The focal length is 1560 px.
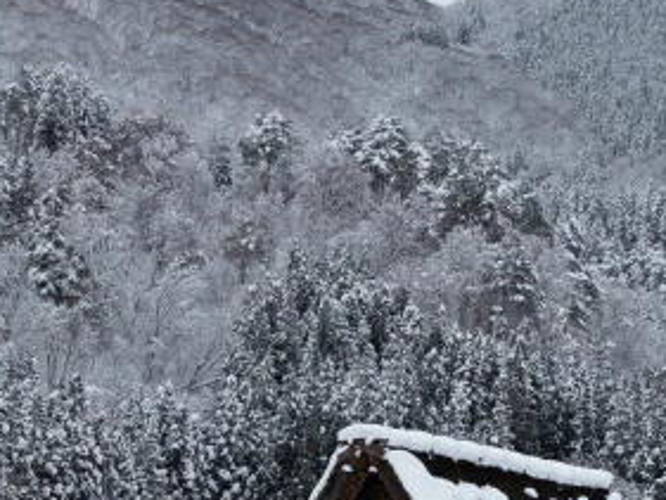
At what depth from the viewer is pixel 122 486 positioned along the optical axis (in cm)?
7248

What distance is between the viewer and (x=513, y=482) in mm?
45338

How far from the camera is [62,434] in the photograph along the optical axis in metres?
68.7

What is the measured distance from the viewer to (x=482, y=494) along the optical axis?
4345 centimetres

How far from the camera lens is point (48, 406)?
2850 inches

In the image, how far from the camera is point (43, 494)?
67408 millimetres

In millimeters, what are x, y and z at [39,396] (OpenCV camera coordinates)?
(-13657, 6842, 72956)

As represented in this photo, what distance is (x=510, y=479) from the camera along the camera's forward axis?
45308mm

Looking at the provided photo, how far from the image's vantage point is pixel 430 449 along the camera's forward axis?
1679 inches

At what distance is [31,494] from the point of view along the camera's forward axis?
216ft
